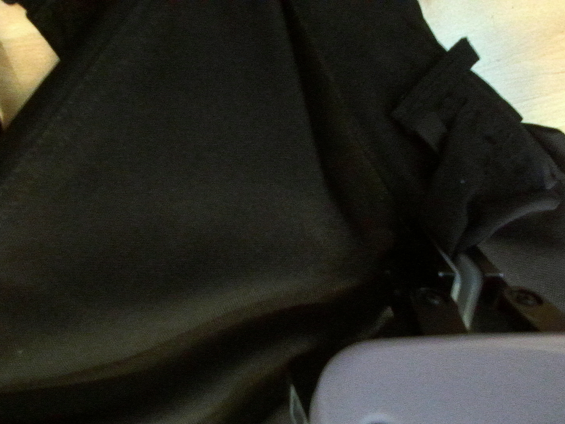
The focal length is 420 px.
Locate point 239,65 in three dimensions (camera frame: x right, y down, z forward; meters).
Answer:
(-0.021, -0.069, 0.196)

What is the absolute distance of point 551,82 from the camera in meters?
0.327

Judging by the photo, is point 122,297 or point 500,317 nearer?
point 500,317

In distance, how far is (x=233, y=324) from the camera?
19.0 centimetres

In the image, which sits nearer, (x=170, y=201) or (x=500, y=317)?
(x=500, y=317)

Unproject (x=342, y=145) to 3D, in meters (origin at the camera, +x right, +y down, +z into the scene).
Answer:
(0.027, -0.030, 0.188)

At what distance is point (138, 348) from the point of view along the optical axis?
0.631ft

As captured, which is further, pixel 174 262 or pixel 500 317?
pixel 174 262

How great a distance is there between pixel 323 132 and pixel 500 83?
196 mm

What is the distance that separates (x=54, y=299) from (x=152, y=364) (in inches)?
2.18

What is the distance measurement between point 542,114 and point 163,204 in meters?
0.302

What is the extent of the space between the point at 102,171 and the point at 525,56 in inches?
12.00

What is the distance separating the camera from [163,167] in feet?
0.628

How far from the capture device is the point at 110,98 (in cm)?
19.1

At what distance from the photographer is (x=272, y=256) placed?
19.0 cm

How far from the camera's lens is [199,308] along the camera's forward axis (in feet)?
0.626

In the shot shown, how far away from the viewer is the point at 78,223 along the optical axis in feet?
0.619
